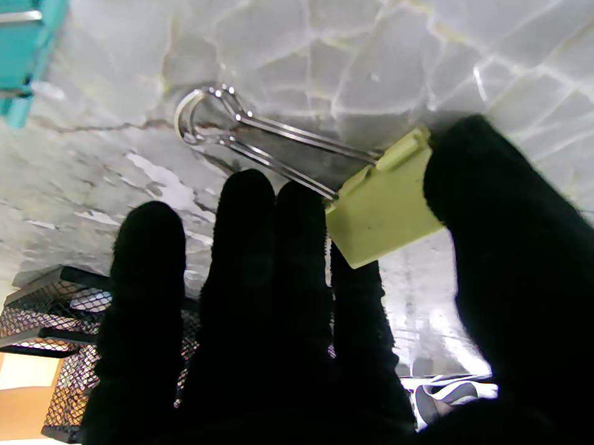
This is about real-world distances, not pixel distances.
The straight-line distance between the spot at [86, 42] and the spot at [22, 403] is 483 millimeters.
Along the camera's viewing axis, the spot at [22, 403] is 382 millimeters out.
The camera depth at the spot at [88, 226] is 150 millimeters.
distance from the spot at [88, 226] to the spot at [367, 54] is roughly 138 millimeters
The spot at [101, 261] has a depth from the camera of 190 millimeters.
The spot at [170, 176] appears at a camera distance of 115 millimeters.
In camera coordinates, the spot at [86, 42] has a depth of 71 millimeters.
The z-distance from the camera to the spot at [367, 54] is 72 millimeters.
